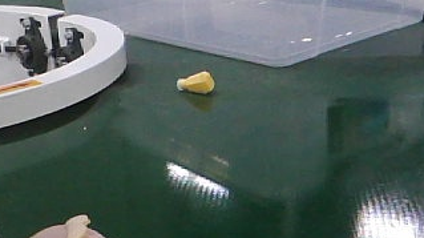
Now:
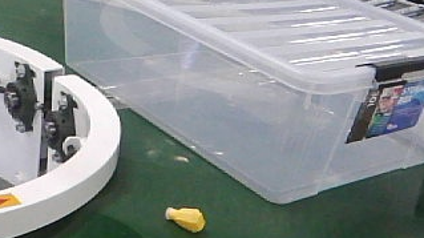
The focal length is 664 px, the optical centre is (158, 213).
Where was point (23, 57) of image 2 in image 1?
[26, 13]
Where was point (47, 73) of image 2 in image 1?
[50, 18]
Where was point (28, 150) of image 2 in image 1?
hidden
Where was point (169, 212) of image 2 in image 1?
[180, 82]
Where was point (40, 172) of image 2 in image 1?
hidden
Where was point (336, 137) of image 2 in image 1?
out of view
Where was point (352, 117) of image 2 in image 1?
out of view
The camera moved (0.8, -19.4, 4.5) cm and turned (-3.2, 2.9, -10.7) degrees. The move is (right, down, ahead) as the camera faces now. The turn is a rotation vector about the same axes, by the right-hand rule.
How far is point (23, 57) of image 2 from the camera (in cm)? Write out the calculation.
Match in image 1: (26, 13)
Lens distortion: small
Corrected for the turn = (26, 13) rotated by (3.2, -2.9, 10.7) degrees = (32, -55)
Parallax in y = -55 - 57 = -112 px
Pixels from centre = -55 - 213 = -268 px
Depth = (focal length * move down - pixels from centre * move ahead) / parallax = (664 * (-19.4) - (-268) * 4.5) / (-112) = (-12881.6 - (-1206)) / (-112) = -11675.6 / (-112) = 104.2 cm
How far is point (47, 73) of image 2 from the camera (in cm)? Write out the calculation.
Match in image 1: (50, 18)
Lens distortion: small
Corrected for the turn = (50, 18) rotated by (3.2, -2.9, 10.7) degrees = (56, -45)
Parallax in y = -45 - 73 = -118 px
Pixels from centre = -45 - 213 = -258 px
Depth = (focal length * move down - pixels from centre * move ahead) / parallax = (664 * (-19.4) - (-258) * 4.5) / (-118) = (-12881.6 - (-1161)) / (-118) = -11720.6 / (-118) = 99.3 cm
